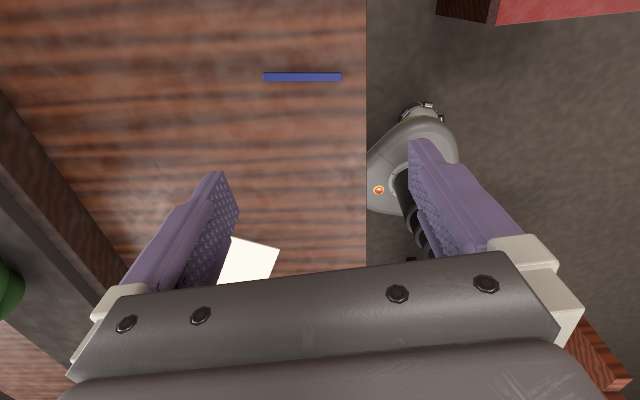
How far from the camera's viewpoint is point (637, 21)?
1.11 metres

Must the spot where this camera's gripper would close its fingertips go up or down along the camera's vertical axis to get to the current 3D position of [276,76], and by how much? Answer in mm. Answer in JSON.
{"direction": "up", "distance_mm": 207}

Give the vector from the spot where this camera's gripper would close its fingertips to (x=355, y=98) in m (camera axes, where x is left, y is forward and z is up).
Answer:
(-0.068, 0.385, 0.179)

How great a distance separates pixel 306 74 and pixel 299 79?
1.5cm

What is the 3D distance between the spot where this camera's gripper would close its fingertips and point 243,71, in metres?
0.44

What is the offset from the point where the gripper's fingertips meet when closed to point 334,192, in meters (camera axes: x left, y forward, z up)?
(-0.035, 0.509, 0.006)

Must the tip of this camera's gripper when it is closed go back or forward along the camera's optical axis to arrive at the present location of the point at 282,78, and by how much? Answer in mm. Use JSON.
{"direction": "forward", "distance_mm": 357}

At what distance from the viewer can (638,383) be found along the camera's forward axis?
2.88m

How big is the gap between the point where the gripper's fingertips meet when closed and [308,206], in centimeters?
53.5

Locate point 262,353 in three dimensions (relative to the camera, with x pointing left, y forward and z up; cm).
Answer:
(1.1, 5.4, -2.9)

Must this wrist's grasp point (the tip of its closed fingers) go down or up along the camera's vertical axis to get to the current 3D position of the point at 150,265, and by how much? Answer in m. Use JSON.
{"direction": "down", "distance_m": 0.033}

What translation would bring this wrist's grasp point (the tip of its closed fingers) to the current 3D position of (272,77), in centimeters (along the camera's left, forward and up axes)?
(8.3, 35.6, 20.6)

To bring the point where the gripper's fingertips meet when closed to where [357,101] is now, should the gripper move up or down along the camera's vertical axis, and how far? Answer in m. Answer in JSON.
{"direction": "up", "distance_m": 0.174}

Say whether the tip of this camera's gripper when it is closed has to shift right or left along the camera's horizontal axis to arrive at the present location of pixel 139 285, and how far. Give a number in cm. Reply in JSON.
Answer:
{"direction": "left", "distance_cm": 5.3}

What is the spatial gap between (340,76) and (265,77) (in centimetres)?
13.3

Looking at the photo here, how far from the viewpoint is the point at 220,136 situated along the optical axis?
1.923ft

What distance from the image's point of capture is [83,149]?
1.994ft

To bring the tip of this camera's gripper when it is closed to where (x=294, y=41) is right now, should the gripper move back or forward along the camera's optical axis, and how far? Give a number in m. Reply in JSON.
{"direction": "forward", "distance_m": 0.331}

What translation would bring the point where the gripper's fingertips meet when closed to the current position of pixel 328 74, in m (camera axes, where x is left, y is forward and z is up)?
(-0.016, 0.351, 0.209)
